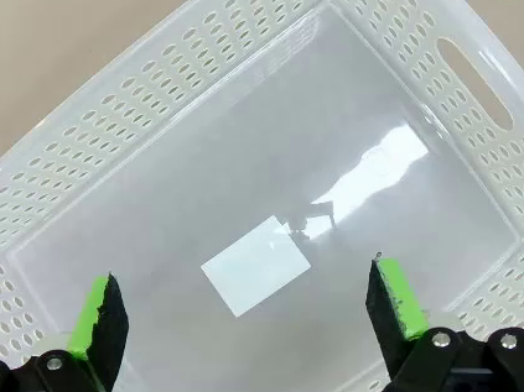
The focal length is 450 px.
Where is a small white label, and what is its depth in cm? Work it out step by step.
Position in the image: (264, 260)
Endpoints: (218, 292), (293, 240)
Apparent size = √((293 - 218)² + (292 - 240)²) = 91 px
Physical size ≈ 5.1 cm
Distance from the camera = focal length × physical size / apparent size = 450 × 5.1 / 91 = 25.2 cm
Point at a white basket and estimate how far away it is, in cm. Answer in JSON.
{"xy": [325, 25], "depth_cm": 25.2}
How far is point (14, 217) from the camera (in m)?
0.234
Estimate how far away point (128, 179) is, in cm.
25.8
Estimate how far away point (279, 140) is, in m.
0.248
